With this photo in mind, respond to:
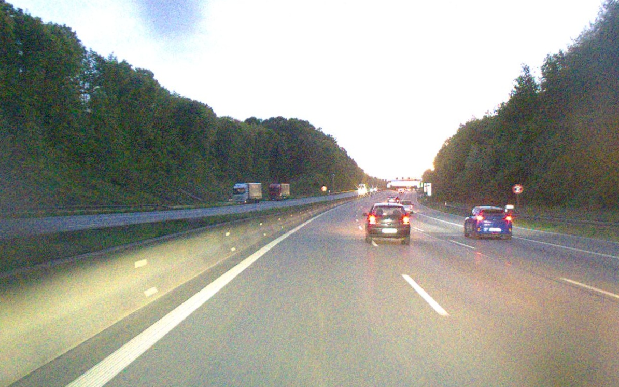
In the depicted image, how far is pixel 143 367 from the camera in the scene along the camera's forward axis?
7.87 meters

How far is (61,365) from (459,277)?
11.1m

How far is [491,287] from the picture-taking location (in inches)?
610

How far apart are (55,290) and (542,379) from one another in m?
4.84

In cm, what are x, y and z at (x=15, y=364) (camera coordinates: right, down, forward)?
(-246, 136, 710)

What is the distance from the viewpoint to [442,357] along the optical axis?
8386 millimetres

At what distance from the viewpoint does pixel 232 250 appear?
2269 centimetres

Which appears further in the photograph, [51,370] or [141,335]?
[141,335]

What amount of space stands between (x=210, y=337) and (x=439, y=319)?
3.24m

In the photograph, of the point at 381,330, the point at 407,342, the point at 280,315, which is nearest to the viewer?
the point at 407,342

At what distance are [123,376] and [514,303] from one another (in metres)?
7.41

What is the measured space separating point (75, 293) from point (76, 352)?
32.9 inches

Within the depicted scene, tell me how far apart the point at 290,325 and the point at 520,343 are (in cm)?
287

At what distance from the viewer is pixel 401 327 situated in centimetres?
1037

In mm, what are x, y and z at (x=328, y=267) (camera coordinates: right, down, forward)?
(455, 1628, 19355)

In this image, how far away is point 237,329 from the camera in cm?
1008

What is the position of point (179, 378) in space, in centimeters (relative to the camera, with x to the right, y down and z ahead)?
(-113, 153, 732)

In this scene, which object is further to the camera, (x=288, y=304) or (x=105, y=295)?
(x=288, y=304)

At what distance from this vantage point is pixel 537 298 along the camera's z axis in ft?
45.4

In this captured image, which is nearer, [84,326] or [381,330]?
[84,326]

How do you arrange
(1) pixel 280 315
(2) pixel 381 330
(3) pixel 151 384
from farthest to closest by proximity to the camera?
(1) pixel 280 315 → (2) pixel 381 330 → (3) pixel 151 384

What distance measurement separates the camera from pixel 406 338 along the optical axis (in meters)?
9.54

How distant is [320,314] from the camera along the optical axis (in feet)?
37.9
